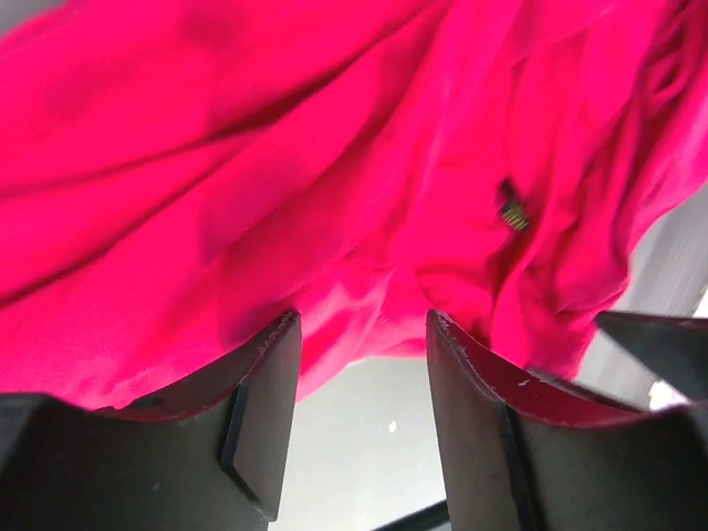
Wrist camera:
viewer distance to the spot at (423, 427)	28 cm
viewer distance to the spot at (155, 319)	14 cm
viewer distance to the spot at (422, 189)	15 cm
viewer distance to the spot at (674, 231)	27 cm
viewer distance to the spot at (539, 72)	17 cm
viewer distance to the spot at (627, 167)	18 cm
